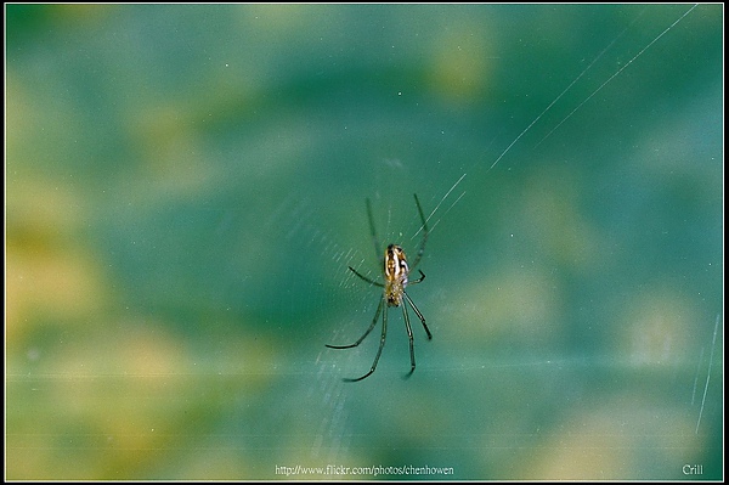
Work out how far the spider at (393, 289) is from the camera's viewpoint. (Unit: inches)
6.5 inches.
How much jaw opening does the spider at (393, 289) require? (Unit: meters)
0.012 meters.
